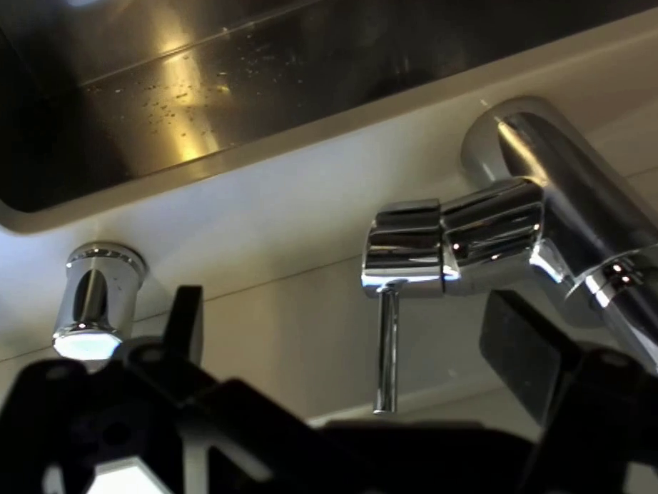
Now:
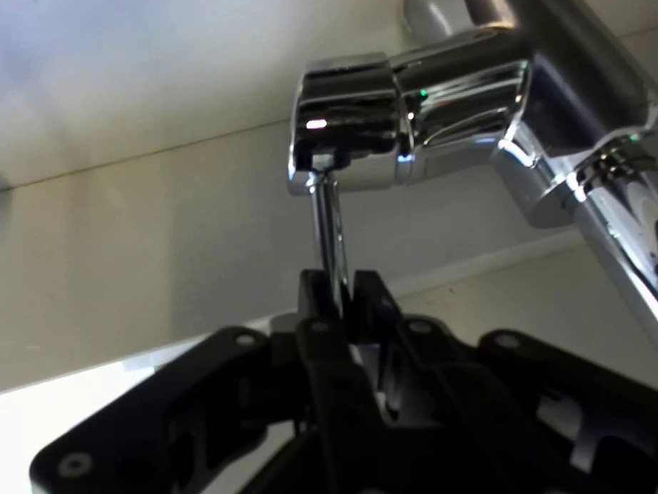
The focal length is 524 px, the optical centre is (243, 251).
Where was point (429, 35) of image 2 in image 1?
[483, 181]
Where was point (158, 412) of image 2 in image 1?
on the gripper
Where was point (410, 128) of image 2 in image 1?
[453, 254]
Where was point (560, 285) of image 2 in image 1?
hidden
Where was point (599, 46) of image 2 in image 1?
[606, 186]
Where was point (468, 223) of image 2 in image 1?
hidden
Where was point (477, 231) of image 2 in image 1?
hidden
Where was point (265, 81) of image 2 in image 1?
[359, 223]
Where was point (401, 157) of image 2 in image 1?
[446, 276]
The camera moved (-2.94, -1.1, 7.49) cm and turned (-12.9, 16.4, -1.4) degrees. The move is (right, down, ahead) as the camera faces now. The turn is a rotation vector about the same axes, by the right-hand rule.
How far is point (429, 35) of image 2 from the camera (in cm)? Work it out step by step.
Match in image 1: (483, 181)
Lens distortion: small
With the camera's turn undone = (483, 181) rotated by (12.9, -16.4, 1.4) degrees = (329, 70)
Parallax in x = 329 − 429 = -100 px
Pixels from centre = 329 − 243 = 86 px
Depth = (focal length × move right − pixels from centre × move ahead) / parallax = (524 × (-2.94) − 86 × 7.49) / (-100) = (-1540.56 − 644.14) / (-100) = -2184.7 / (-100) = 21.8 cm
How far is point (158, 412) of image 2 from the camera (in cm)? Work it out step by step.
Match in image 1: it moves with the camera, so can't triangulate
Estimated depth ≈ 9.5 cm
